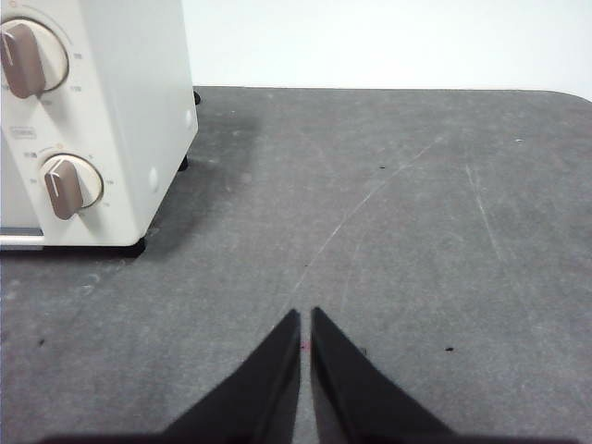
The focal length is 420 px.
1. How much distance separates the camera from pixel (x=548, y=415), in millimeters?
Around 220 mm.
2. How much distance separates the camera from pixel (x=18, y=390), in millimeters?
Around 225 mm.
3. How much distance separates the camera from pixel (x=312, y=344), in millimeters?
Around 106 mm.
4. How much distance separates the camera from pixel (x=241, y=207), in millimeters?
Around 382 mm.
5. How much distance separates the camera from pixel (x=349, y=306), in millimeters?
Around 282 mm.
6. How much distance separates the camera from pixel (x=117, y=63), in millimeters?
Around 245 mm.
